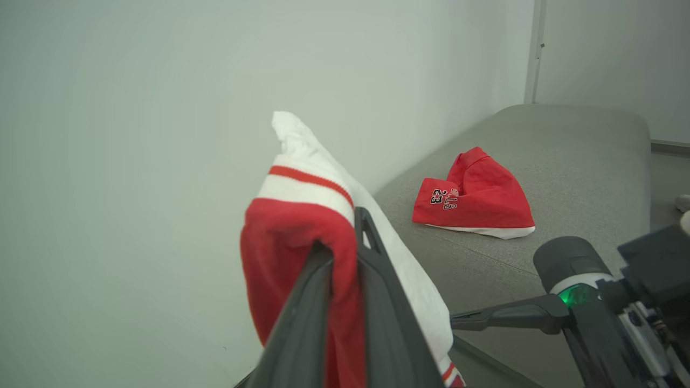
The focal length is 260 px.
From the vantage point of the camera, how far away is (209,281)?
19.47 inches

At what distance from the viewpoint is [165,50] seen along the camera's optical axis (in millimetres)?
359

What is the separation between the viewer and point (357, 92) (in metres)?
0.62

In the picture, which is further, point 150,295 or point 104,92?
point 150,295

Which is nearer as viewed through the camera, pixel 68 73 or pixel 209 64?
pixel 68 73

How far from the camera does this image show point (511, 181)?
47.3 cm

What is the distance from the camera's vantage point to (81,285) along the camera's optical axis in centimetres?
35.8

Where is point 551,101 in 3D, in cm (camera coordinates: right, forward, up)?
(89.0, 109.8, 45.1)

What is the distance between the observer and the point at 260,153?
0.50m

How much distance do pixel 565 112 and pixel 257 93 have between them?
1.09 m

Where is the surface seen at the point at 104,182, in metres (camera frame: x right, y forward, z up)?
(-0.337, 0.352, 0.032)

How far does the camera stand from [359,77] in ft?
2.02

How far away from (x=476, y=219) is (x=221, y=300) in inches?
20.33

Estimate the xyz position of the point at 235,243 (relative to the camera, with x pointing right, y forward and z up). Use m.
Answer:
(-0.216, 0.512, -0.074)

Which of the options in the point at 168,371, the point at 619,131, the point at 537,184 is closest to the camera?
the point at 168,371

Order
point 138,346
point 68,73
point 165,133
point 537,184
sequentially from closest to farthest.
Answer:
point 68,73, point 165,133, point 138,346, point 537,184

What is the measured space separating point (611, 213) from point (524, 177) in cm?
17.1

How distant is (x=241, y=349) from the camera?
588mm

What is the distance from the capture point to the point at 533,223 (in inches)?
17.31

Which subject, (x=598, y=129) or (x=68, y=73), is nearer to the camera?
(x=68, y=73)

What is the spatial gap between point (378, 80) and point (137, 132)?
1.724ft

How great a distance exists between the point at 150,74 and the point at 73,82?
8.9 centimetres

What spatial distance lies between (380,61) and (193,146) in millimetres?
481
